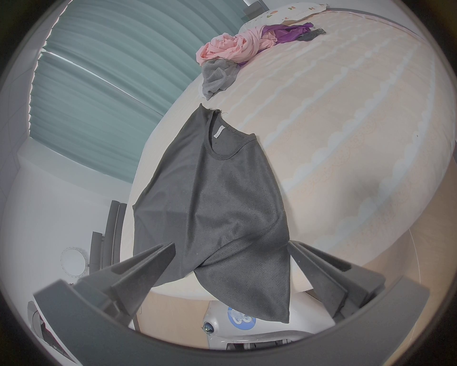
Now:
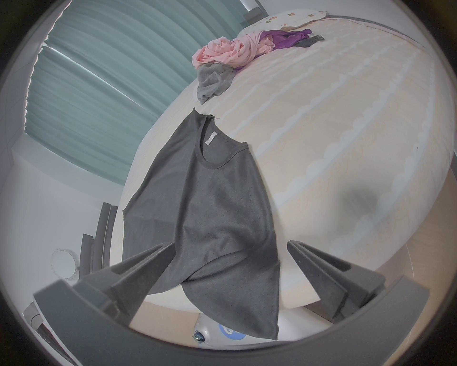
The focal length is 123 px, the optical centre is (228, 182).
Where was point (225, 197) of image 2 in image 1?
[236, 185]
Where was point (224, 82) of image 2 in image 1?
[229, 77]
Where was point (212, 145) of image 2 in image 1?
[221, 138]
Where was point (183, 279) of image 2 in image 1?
[196, 265]
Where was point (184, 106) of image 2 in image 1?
[190, 102]
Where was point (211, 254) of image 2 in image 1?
[224, 239]
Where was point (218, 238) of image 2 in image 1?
[230, 224]
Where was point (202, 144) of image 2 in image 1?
[210, 138]
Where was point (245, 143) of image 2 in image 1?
[253, 134]
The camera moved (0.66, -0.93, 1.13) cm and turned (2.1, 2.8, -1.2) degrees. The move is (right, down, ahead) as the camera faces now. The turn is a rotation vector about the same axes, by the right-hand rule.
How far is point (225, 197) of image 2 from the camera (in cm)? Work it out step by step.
Match in image 1: (236, 185)
Lens distortion: small
Without the rotation = (236, 185) rotated by (-2.1, -2.8, 1.2) degrees = (230, 190)
Shift in y = 190 - 197 = -7 px, too small to triangulate
Estimated depth ~ 17.4 cm
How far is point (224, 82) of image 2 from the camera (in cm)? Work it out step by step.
Match in image 1: (229, 77)
Lens distortion: too large to triangulate
Estimated depth ~ 32.5 cm
